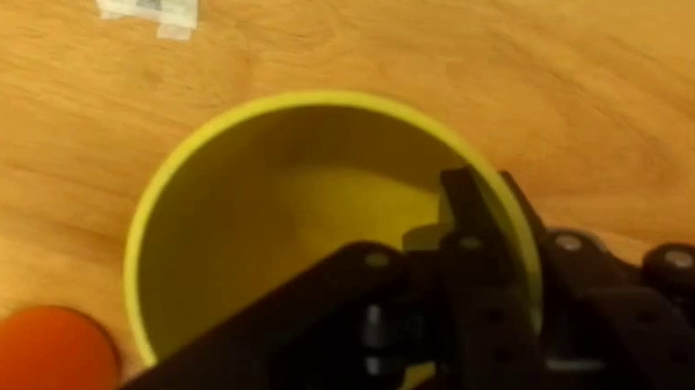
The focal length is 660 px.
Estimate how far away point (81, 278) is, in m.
0.282
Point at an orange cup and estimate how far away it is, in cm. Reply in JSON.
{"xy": [26, 370], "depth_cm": 22.7}
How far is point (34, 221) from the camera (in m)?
0.276
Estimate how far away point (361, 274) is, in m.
0.115
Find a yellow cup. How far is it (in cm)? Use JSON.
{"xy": [306, 198], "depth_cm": 19.9}
